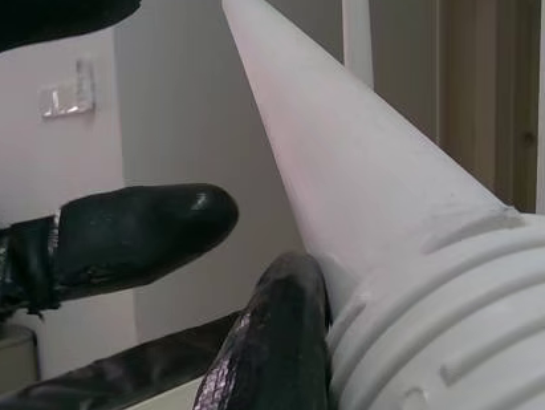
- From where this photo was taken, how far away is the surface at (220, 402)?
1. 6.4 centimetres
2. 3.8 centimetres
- 1
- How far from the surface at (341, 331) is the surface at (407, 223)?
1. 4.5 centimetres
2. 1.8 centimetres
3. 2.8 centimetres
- 2
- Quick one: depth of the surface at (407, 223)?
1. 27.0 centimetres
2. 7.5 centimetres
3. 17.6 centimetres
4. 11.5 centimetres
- 2
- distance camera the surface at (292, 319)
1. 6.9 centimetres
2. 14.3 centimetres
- 1
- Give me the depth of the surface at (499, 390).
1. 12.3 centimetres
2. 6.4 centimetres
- 2
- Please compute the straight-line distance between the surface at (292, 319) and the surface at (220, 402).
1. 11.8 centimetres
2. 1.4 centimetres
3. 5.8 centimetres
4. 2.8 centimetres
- 2
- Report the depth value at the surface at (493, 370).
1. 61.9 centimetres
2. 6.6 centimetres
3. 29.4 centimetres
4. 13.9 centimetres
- 2
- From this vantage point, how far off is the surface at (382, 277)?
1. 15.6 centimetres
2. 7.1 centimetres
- 2
